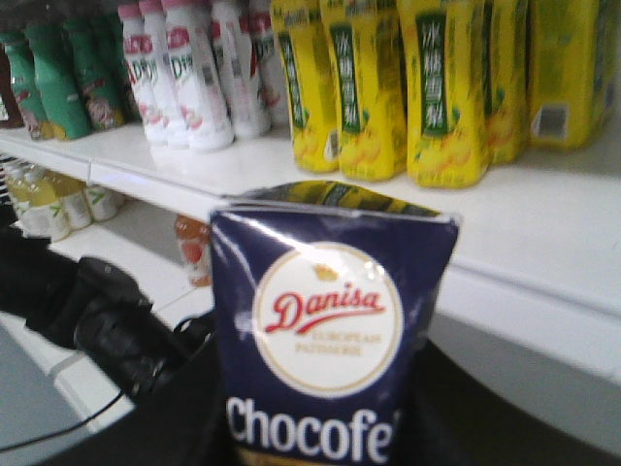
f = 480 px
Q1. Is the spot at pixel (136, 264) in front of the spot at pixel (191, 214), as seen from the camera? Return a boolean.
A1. False

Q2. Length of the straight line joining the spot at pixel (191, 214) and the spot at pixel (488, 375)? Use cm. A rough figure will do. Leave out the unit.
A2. 44

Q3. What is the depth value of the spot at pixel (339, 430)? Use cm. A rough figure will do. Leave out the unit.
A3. 8

